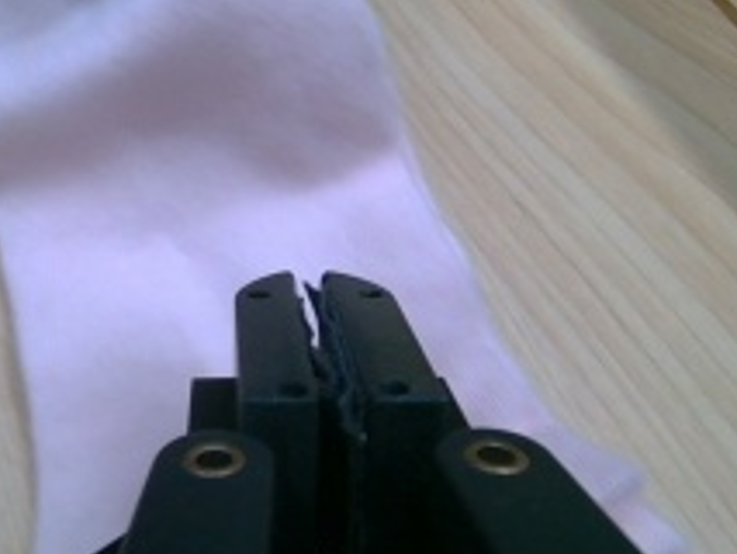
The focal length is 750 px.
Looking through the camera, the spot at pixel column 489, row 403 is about 0.134 m away.
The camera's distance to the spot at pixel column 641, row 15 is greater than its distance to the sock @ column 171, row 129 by 0.085 m.
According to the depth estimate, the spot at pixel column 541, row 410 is 0.141 m from the camera.
